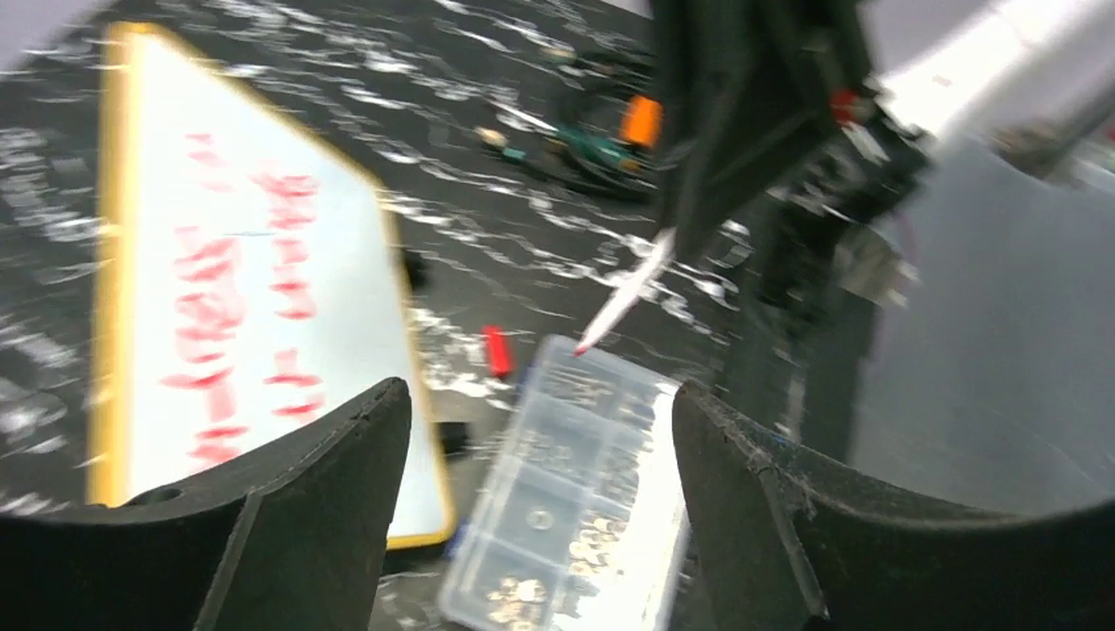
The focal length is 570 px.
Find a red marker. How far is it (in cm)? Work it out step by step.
Pixel: (497, 342)
Opposite edges: (493, 326), (503, 377)
Apparent span = √((503 − 493)² + (377 − 326)²) = 52 px
Physical span ≈ 4.3 cm
Distance = focal length × physical span ÷ apparent span = 570 × 4.3 ÷ 52 = 47.1 cm
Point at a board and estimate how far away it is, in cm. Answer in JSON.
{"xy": [249, 325], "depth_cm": 28.4}
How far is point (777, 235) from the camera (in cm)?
54.5
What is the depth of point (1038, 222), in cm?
62.1
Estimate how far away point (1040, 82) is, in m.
0.614
